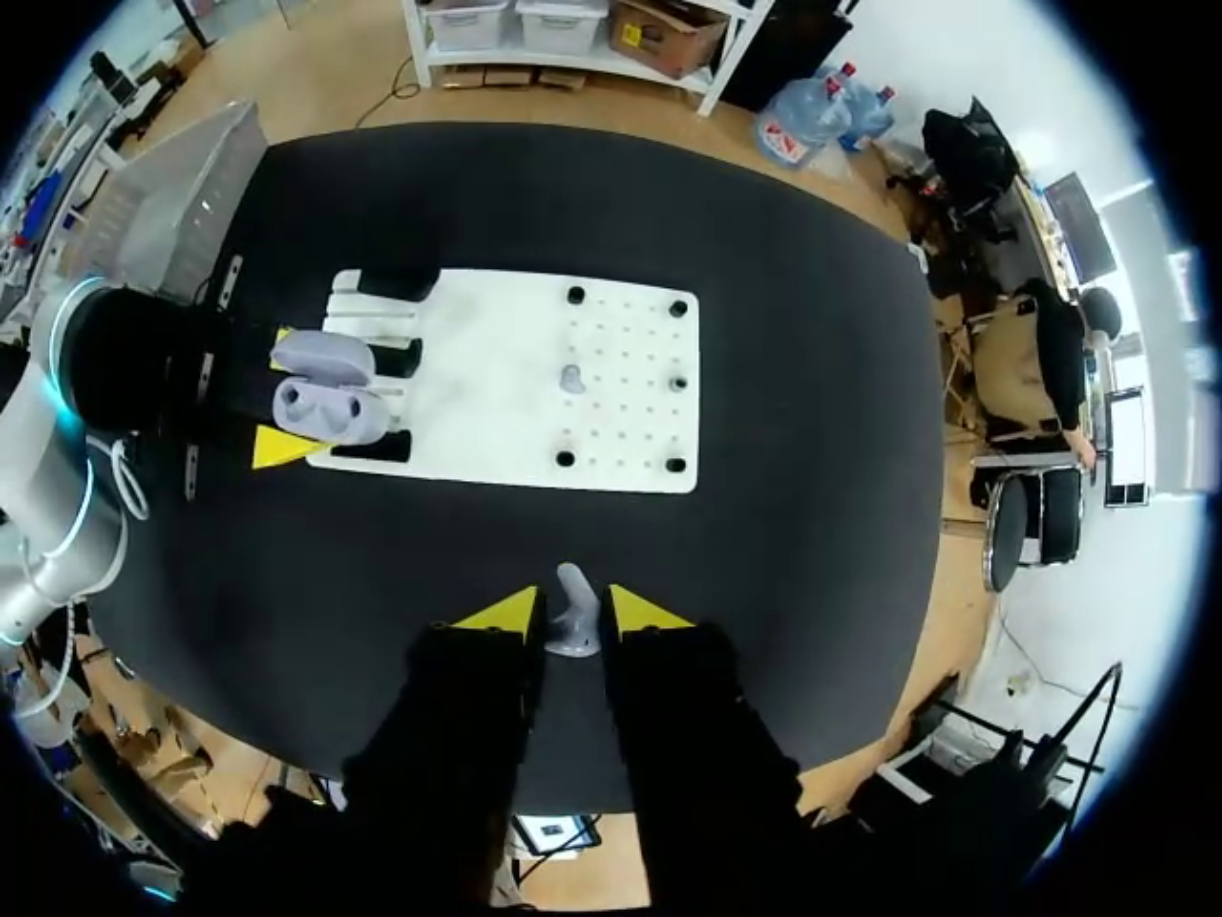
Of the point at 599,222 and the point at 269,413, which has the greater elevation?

Of the point at 599,222 and the point at 269,413, the point at 269,413 is higher.

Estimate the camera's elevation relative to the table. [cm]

The lens's height over the table is 28.7 centimeters.

